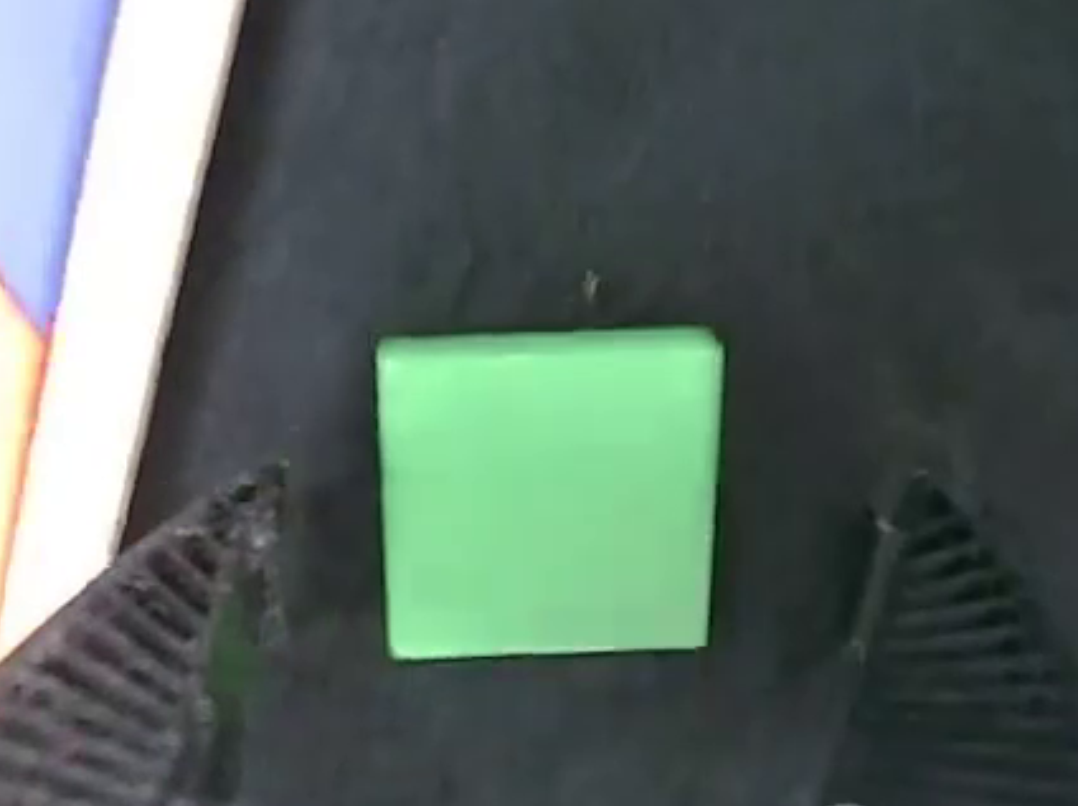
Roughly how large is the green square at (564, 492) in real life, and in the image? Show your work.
Real span ≈ 3.6 cm
Endpoints: (382, 499), (716, 487)
Span in the image = √((716 - 382)² + (499 - 487)²) = 334 px
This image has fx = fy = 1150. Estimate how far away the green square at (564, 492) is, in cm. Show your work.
Depth = focal length · real span / span in the image = 1150 · 3.6 / 334 = 12.4 cm
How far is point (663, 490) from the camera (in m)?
0.125
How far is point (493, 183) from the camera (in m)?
0.125
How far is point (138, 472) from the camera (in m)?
0.133
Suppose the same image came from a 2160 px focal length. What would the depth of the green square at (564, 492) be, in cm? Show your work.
Depth = focal length · real span / span in the image = 2160 · 3.6 / 334 = 23.3 cm
